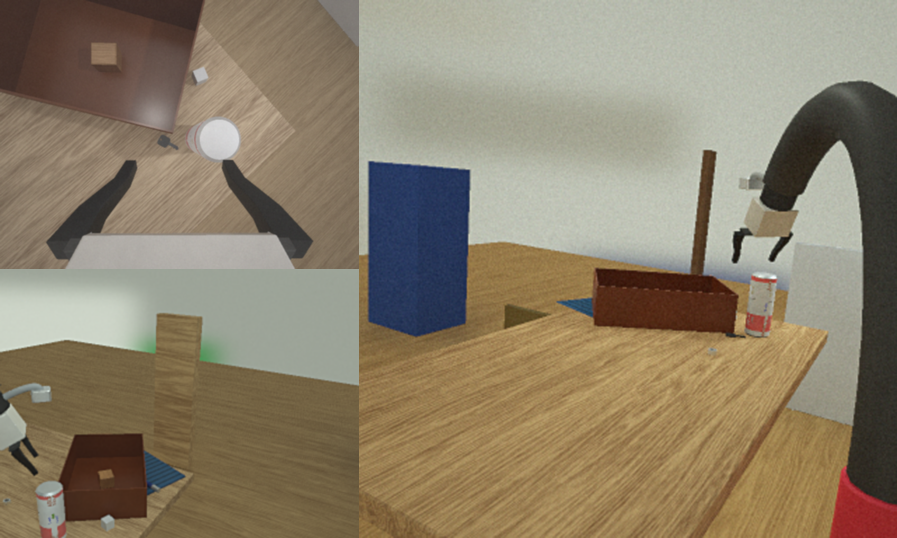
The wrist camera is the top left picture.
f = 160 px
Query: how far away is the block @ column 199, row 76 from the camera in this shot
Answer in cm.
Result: Its depth is about 28.9 cm.
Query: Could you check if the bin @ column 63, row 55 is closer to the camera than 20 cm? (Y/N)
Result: N
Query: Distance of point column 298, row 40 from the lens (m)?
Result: It's about 1.096 m away.
